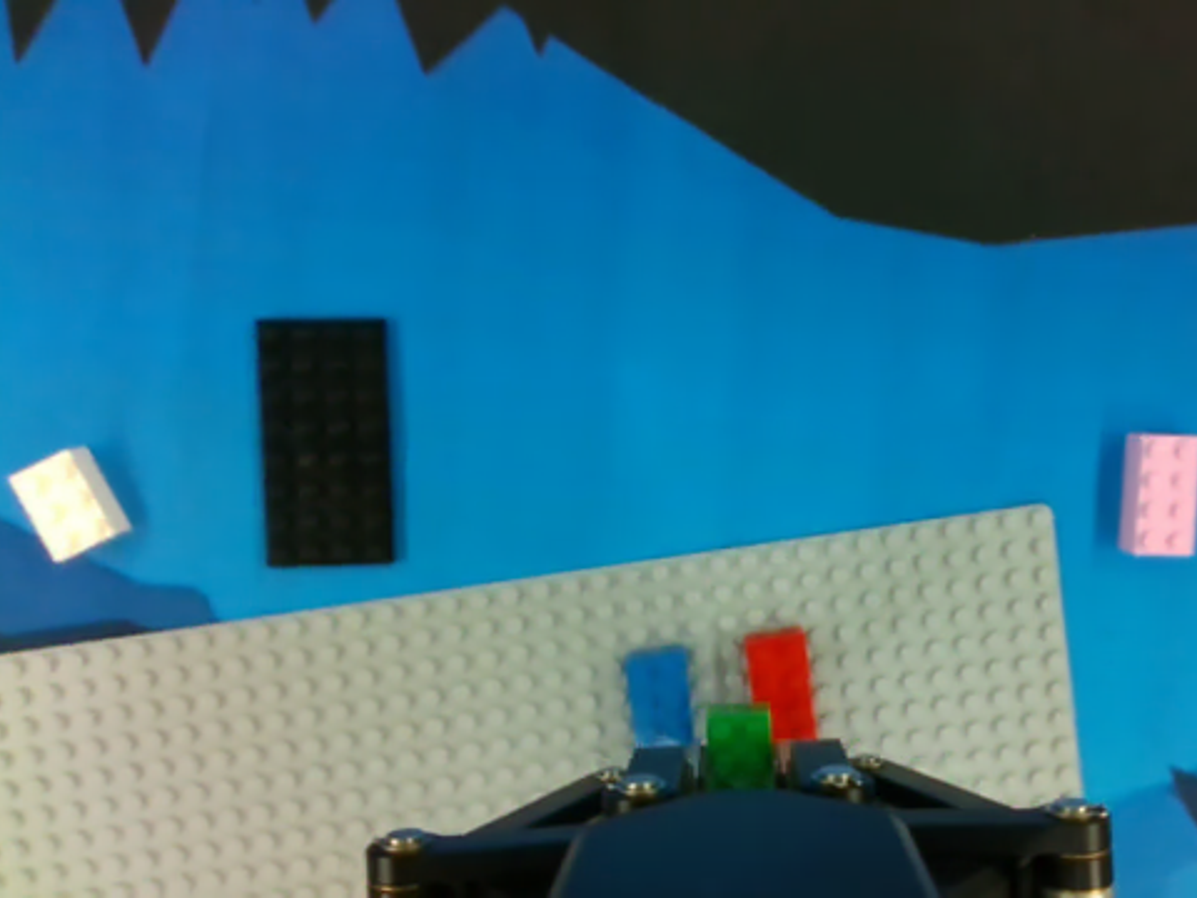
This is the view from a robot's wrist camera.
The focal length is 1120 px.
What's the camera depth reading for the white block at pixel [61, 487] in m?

0.286

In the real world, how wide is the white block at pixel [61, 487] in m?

0.021

